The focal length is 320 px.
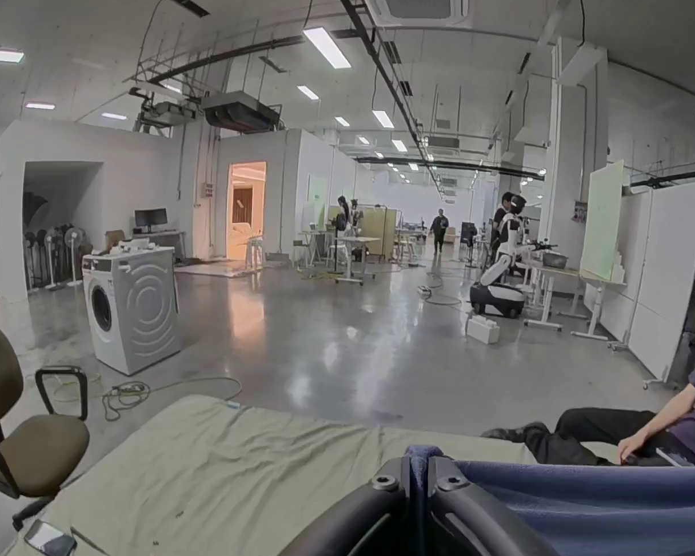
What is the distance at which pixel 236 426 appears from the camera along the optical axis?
920 millimetres

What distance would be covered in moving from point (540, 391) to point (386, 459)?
1817 mm

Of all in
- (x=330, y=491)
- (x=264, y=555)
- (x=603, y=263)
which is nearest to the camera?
(x=264, y=555)

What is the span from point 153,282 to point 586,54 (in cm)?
493.2

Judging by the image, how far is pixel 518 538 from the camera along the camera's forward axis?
0.167 feet

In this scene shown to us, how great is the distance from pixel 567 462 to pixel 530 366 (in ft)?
6.732

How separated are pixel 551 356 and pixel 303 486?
2776 mm

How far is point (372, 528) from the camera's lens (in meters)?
0.067

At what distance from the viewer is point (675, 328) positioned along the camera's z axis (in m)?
1.711

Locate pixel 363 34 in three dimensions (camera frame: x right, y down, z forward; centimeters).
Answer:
(2.6, -321.3, 357.9)

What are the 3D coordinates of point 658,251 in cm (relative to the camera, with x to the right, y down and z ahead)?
(288.9, -37.5, 211.0)

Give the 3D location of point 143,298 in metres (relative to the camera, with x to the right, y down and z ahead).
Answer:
(-1.532, 0.103, 2.171)

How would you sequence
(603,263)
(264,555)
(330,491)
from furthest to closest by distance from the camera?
1. (603,263)
2. (330,491)
3. (264,555)

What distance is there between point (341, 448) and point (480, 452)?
402 millimetres

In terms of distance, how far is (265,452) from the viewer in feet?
2.633

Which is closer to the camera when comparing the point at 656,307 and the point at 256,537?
the point at 256,537

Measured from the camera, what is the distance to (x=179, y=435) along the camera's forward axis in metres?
0.851

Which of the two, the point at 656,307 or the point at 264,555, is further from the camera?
the point at 656,307

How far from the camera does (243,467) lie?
0.740m

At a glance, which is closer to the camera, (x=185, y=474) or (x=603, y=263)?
(x=185, y=474)

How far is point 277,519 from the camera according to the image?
57.7 centimetres

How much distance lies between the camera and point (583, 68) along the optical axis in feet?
9.417

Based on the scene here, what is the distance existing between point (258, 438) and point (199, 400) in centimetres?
33.2
